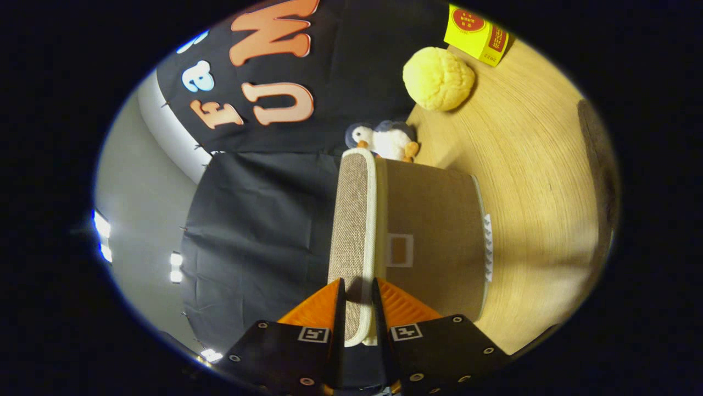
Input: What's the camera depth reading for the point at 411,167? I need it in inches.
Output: 8.5 inches
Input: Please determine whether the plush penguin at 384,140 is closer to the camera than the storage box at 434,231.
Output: No
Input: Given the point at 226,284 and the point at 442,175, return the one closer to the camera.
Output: The point at 442,175
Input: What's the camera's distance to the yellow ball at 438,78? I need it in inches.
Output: 8.1 inches
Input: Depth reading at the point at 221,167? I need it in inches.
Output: 42.1 inches
